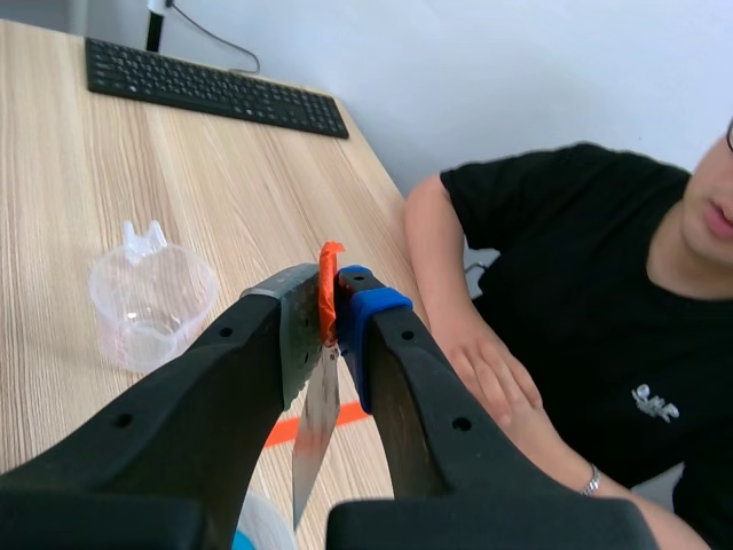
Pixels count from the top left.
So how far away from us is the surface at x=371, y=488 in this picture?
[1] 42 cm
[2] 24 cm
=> [1]
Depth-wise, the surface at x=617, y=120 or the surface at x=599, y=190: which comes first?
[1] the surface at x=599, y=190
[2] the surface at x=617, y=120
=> [1]
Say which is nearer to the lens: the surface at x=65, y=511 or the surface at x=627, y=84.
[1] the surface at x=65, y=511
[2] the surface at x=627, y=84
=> [1]
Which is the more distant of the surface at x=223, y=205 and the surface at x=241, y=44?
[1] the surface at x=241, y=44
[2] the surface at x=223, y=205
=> [1]
